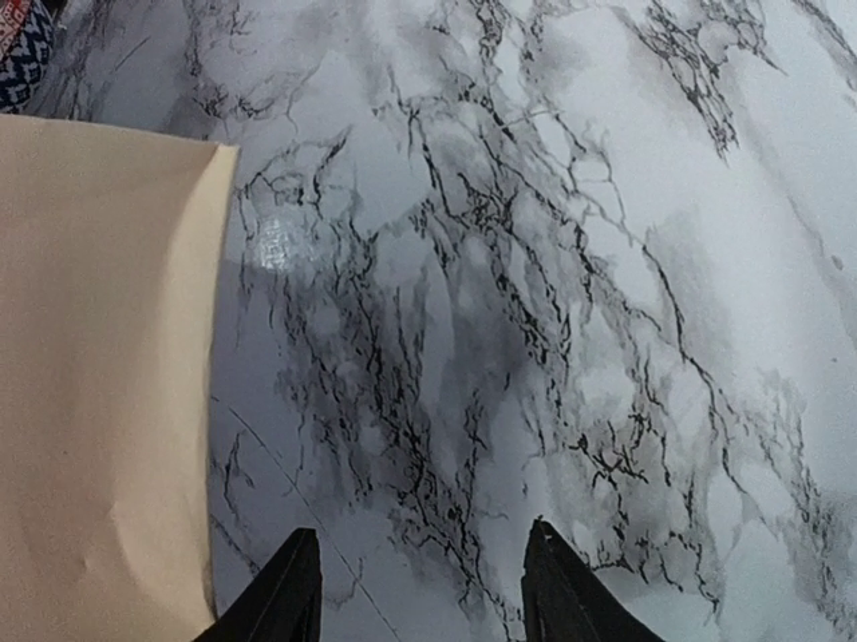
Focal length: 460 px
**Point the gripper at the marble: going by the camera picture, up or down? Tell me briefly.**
Up.

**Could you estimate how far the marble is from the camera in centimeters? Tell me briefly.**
Roughly 13.6 cm.

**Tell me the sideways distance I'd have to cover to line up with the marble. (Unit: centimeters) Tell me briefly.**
Just about 3.6 cm right.

